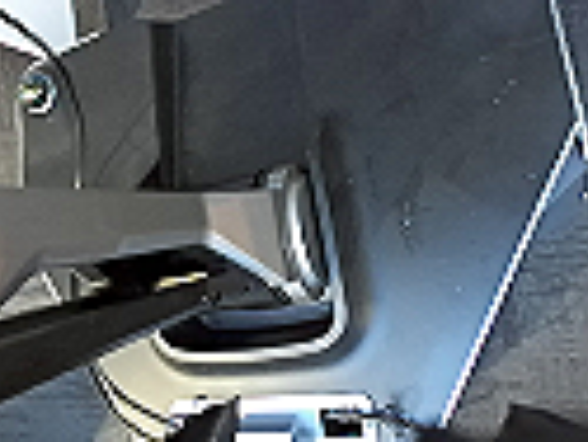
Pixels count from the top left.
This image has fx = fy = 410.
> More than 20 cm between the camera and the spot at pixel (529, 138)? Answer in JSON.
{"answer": true}
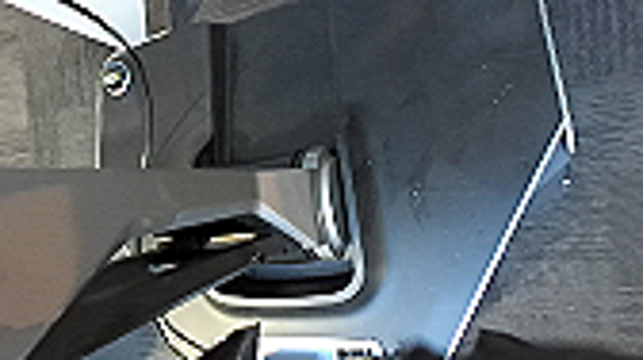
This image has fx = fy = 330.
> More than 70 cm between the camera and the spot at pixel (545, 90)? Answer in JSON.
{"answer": false}
